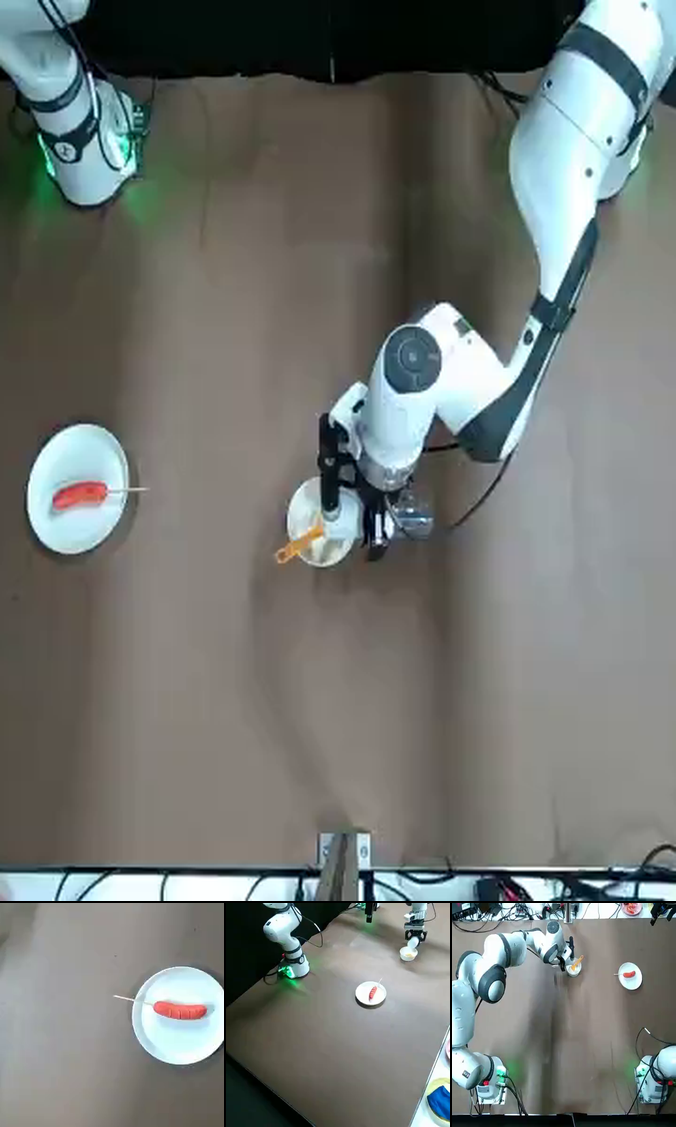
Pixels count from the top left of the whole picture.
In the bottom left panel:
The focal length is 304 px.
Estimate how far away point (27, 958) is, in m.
0.582
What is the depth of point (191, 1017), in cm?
55.9
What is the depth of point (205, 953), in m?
0.565
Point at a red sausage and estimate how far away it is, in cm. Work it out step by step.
Location: (180, 1012)
Opposite edges: (152, 1008), (206, 1013)
Apparent span = √((206 - 152)² + (1013 - 1008)²) = 54 px
True span ≈ 10.0 cm
Depth = focal length · true span / apparent span = 304 · 10.0 / 54 = 56.3 cm
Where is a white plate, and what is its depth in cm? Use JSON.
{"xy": [180, 1046], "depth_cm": 59.3}
